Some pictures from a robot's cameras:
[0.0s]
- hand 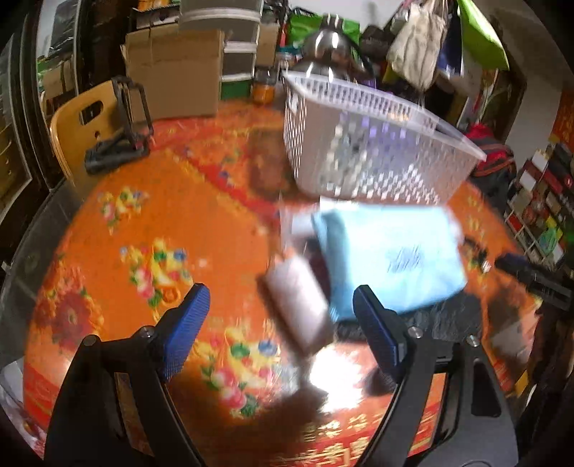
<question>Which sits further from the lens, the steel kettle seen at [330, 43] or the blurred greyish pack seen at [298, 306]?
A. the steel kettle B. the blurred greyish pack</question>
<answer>A. the steel kettle</answer>
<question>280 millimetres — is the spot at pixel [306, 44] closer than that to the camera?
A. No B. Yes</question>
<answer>A. No</answer>
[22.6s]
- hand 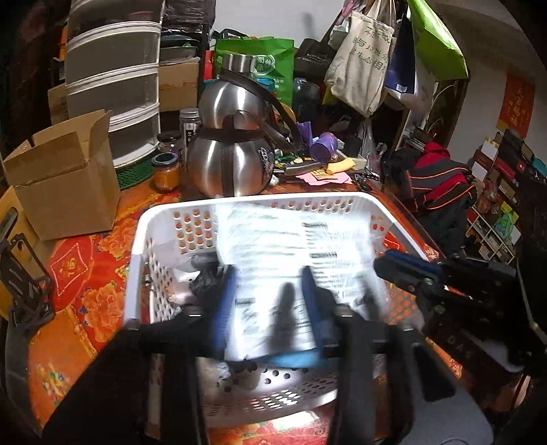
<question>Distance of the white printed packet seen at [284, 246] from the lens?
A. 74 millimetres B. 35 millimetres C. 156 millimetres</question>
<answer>C. 156 millimetres</answer>
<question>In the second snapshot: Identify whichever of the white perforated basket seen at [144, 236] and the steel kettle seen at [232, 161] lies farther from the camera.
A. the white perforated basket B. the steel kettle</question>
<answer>B. the steel kettle</answer>
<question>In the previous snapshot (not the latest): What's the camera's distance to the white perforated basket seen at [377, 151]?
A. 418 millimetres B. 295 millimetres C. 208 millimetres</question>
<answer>C. 208 millimetres</answer>
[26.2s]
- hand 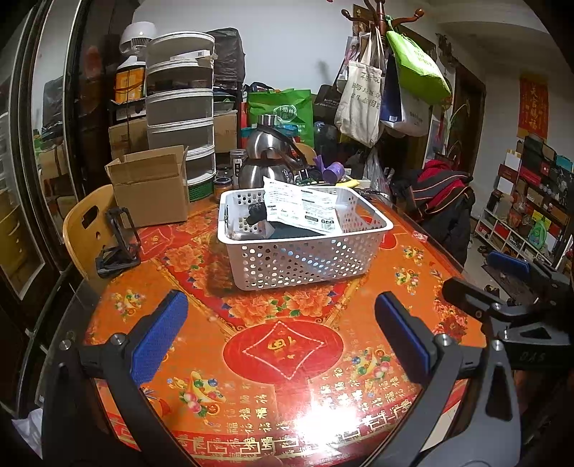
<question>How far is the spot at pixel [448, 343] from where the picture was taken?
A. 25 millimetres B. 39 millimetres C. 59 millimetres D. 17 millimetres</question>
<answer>C. 59 millimetres</answer>
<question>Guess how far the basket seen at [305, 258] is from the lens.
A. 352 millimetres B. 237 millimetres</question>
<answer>A. 352 millimetres</answer>
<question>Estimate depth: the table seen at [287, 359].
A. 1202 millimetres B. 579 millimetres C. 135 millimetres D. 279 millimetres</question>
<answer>D. 279 millimetres</answer>
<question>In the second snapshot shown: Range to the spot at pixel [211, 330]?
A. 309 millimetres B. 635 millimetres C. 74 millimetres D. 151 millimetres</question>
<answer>C. 74 millimetres</answer>
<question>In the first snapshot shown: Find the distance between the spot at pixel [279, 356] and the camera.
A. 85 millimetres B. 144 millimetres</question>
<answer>B. 144 millimetres</answer>
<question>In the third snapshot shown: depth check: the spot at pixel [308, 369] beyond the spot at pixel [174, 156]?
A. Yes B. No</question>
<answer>B. No</answer>
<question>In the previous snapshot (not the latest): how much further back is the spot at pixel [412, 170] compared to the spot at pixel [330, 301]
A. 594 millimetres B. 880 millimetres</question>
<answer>A. 594 millimetres</answer>
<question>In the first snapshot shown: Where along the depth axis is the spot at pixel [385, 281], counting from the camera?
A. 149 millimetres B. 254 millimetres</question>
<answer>A. 149 millimetres</answer>
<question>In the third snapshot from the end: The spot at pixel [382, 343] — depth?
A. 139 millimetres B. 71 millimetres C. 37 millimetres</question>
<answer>B. 71 millimetres</answer>
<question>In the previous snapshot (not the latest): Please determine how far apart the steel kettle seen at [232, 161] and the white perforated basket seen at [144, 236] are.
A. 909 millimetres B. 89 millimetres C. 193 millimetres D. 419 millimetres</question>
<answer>C. 193 millimetres</answer>
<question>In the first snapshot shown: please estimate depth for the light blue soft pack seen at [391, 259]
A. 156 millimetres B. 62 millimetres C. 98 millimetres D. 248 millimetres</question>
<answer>A. 156 millimetres</answer>
